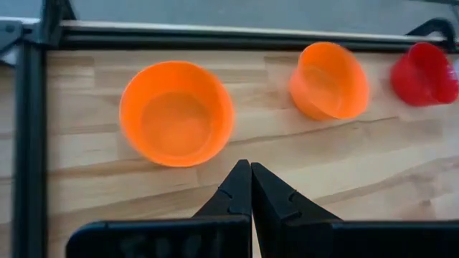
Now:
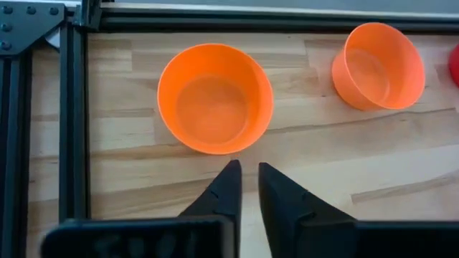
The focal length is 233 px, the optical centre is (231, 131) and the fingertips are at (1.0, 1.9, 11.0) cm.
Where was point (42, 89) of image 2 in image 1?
out of view
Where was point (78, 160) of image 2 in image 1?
[34, 179]
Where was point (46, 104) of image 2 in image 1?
out of view
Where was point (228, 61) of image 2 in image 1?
[190, 78]
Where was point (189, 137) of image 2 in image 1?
[153, 151]
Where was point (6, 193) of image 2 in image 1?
out of view
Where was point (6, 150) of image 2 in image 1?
out of view
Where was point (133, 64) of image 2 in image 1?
[96, 81]
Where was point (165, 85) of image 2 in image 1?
[127, 102]
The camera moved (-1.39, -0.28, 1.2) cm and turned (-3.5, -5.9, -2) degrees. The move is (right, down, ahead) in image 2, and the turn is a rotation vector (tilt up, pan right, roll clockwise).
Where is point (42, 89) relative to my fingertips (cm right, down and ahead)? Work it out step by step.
In image 1: out of view, so can't triangulate
Depth by eye ≈ 24.2 cm
Right of the camera ≈ -19.9 cm
Down from the camera ≈ -4.3 cm
From the fingertips = (right, down, depth) - fingertips = (-19.9, -4.3, 24.2) - (1.0, 1.9, 11.0) = (-20.9, -6.2, 13.2) cm
Between the fingers? no
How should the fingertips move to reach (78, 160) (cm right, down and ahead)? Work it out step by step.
In image 1: (34, 179)
Lens distortion: small
Corrected for the turn = (34, 179) rotated by (3.5, 5.9, 2) degrees = (72, 155)
Shift in x = 72 - 78 = -6 px, too small to triangulate
Depth by eye ≈ 22.9 cm
Right of the camera ≈ -15.2 cm
Down from the camera ≈ 2.9 cm
From the fingertips = (right, down, depth) - fingertips = (-15.2, 2.9, 22.9) - (1.0, 1.9, 11.0) = (-16.2, 1.0, 11.9) cm
Between the fingers? no
